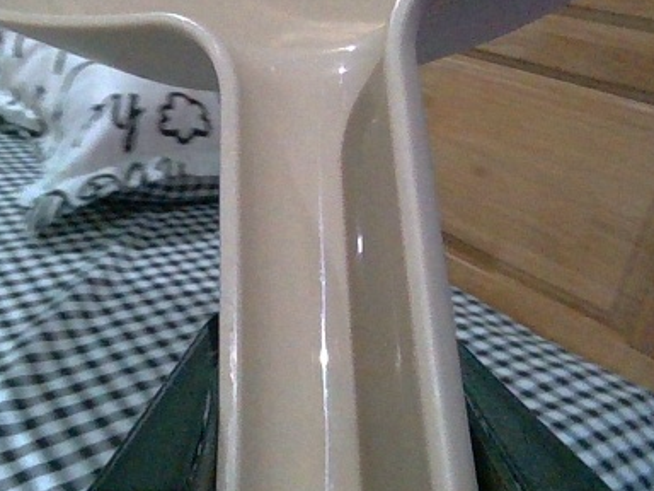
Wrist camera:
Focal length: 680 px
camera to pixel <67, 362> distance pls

Looks like 48.2 cm.

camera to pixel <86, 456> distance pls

Looks like 39.9 cm.

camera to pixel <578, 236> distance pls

Looks like 72.2 cm.

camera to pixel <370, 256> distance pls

Looks like 9.1 cm.

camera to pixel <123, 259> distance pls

Looks like 67.2 cm.

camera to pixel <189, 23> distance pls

Looks like 9.8 cm.

